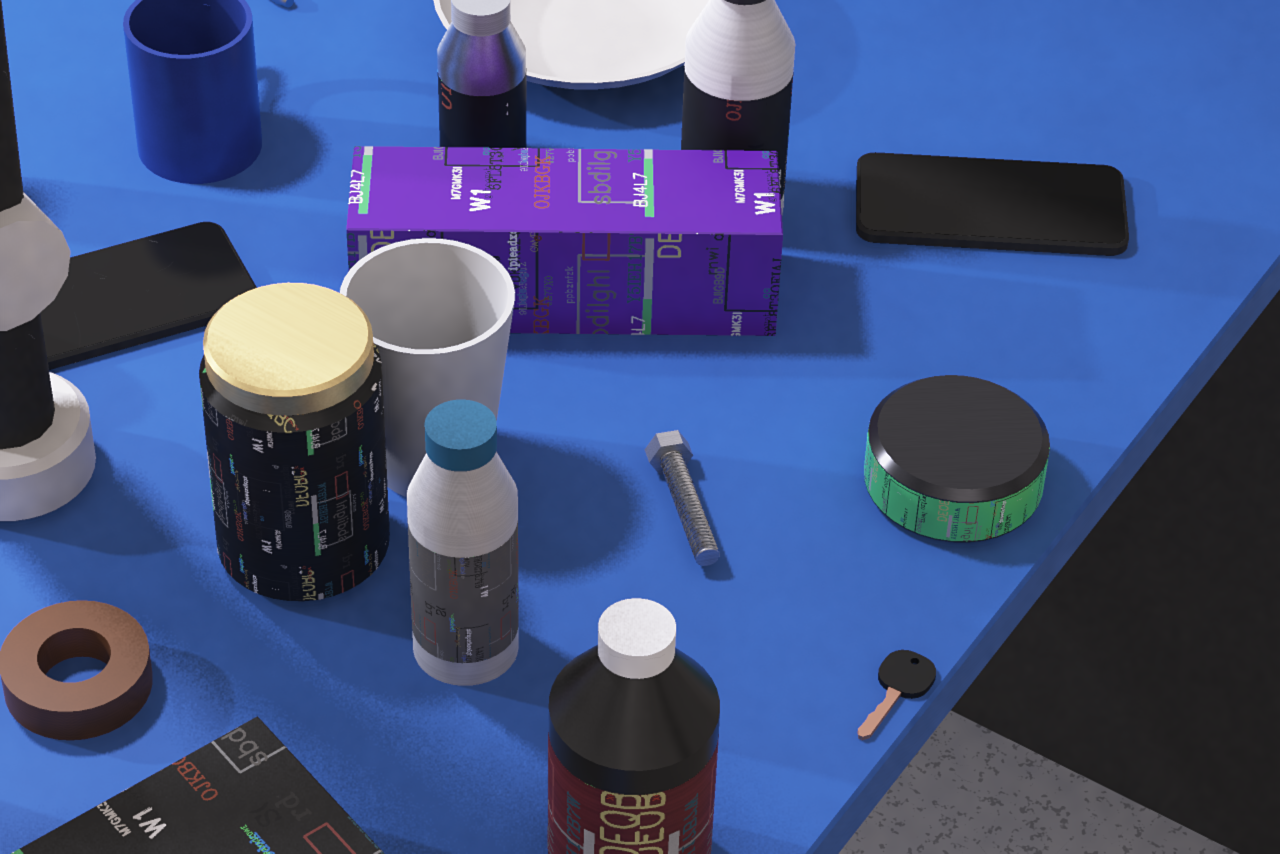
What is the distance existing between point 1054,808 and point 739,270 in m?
1.082

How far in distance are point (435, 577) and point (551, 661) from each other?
8.4 cm

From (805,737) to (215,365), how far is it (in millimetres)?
302

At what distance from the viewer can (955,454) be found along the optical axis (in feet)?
4.566

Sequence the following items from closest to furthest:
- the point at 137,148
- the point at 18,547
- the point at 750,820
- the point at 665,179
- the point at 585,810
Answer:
the point at 585,810 < the point at 750,820 < the point at 18,547 < the point at 665,179 < the point at 137,148

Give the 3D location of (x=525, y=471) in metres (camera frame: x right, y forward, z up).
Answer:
(-0.054, 1.427, -0.021)

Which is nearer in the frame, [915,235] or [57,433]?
[57,433]

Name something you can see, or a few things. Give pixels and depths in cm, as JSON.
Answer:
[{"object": "cup", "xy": [429, 315], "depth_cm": 140.9}]

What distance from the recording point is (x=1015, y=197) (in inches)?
61.82

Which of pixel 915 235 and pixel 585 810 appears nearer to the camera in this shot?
pixel 585 810

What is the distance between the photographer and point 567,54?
65.23 inches

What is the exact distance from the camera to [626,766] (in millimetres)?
1163

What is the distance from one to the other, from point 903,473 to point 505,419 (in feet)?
0.656

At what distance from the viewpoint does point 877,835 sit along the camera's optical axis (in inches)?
95.02

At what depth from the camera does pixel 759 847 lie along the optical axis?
4.159 ft

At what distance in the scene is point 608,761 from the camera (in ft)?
3.817

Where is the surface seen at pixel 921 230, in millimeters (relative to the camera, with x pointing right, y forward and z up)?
(145, 1549, 101)

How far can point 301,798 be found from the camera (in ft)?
3.974
